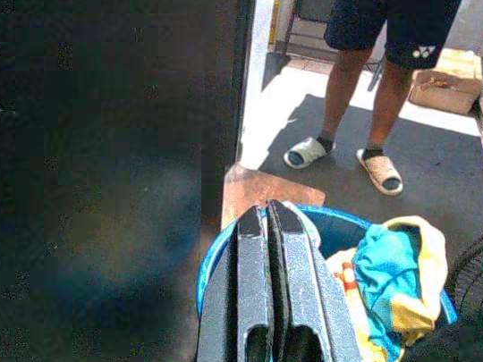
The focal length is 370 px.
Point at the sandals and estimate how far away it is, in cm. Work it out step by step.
Position in the image: (309, 150)
Opposite edges: (302, 141), (314, 161)
Span in pixels = sqrt((314 - 302)^2 + (161 - 141)^2) = 23 px
Actual span ≈ 10.1 cm
Distance from the camera = focal length * actual span / span in pixels = 370 * 10.1 / 23 = 162.5 cm
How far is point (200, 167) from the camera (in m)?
0.44
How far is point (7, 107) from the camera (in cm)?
15.8
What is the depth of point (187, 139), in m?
0.38
